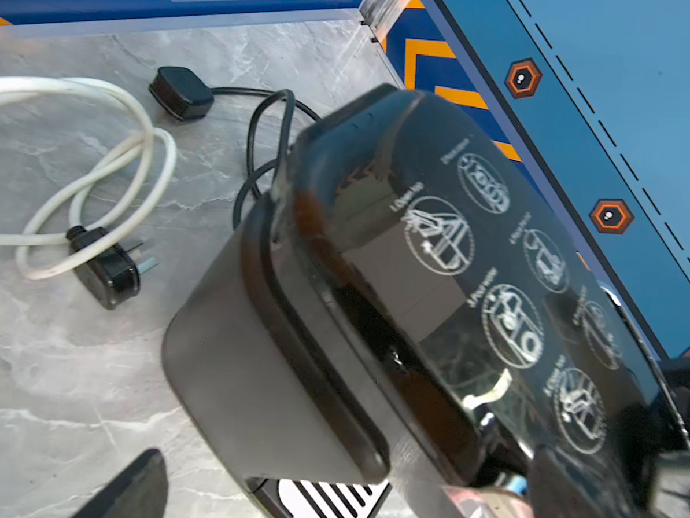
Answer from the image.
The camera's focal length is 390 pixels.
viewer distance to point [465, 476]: 0.10 m
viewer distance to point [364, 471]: 0.14 m
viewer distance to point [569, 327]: 0.12 m
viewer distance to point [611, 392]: 0.12 m
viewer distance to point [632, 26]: 0.40 m
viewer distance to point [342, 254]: 0.11 m
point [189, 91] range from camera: 0.33 m
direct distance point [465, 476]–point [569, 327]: 0.06 m
